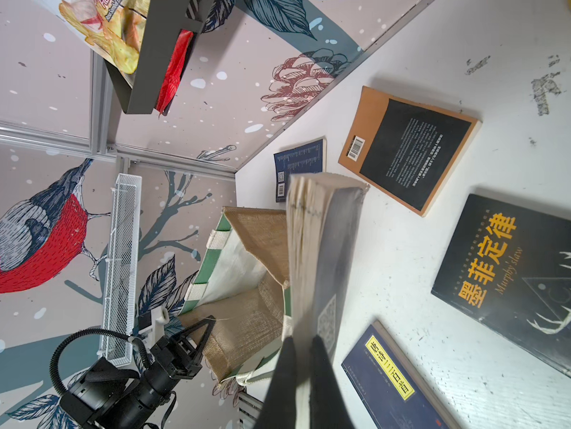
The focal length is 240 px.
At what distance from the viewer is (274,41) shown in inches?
19.50

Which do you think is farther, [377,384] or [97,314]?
[97,314]

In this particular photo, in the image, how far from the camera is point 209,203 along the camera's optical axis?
3.030 feet

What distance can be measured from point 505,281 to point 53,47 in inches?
31.93

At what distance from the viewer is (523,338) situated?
10.44 inches

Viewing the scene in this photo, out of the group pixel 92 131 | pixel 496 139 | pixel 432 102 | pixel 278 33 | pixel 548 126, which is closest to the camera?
pixel 548 126

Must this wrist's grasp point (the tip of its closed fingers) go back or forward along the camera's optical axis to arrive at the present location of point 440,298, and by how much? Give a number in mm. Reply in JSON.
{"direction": "forward", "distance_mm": 242}

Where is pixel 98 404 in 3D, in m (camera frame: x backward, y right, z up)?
(-0.388, -0.281, -0.268)

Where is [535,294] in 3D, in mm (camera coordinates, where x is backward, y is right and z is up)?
(-257, 289, -86)

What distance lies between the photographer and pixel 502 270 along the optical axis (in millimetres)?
281

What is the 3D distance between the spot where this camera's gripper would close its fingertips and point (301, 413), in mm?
19

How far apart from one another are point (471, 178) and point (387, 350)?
28.9cm

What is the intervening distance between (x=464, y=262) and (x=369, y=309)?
0.623ft

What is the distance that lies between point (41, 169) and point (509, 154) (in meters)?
1.005

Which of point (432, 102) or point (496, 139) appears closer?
point (496, 139)

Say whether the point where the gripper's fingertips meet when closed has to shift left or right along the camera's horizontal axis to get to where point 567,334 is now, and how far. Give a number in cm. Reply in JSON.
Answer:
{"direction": "right", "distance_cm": 29.5}

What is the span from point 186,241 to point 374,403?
69.1 centimetres

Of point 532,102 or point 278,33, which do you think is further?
point 278,33

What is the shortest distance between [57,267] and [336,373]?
724mm

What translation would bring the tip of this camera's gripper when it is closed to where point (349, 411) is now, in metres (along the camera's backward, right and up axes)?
(-0.371, 0.120, -0.310)

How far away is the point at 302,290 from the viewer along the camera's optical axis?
0.090 m

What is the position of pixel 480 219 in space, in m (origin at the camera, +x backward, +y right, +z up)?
(-0.301, 0.260, -0.006)

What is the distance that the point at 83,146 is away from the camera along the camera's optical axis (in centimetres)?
71.5

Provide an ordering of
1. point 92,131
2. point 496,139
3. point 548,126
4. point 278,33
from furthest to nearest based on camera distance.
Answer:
1. point 92,131
2. point 278,33
3. point 496,139
4. point 548,126

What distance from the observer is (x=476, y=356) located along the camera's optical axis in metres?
0.310

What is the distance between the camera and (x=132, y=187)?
69.8cm

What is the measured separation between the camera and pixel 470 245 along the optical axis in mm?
309
